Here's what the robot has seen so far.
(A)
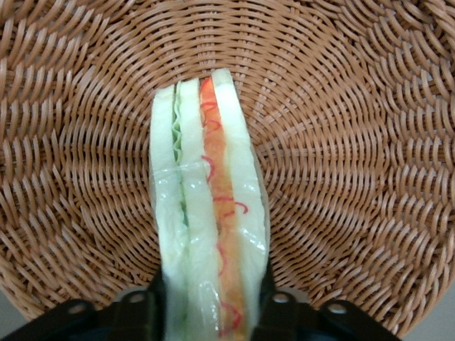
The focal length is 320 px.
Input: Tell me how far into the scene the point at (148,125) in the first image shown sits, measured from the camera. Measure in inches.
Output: 8.4 inches
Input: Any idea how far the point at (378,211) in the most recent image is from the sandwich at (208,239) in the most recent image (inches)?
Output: 5.3 inches
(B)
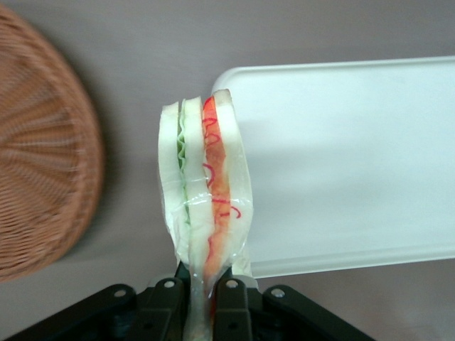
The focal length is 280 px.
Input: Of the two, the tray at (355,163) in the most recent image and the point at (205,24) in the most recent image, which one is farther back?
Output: the tray at (355,163) in the most recent image
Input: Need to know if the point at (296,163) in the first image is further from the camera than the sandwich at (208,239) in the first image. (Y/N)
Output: Y
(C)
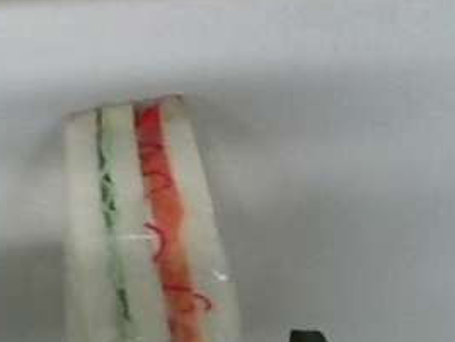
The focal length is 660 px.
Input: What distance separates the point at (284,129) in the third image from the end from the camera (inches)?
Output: 8.2 inches
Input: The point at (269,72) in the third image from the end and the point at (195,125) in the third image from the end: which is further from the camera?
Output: the point at (269,72) in the third image from the end
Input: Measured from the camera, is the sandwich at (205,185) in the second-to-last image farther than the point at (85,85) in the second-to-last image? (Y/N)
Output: N
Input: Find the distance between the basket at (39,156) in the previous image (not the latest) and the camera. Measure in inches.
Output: 12.1 inches
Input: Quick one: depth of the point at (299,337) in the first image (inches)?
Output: 4.1 inches
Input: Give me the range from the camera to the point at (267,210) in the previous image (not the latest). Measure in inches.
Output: 13.9 inches
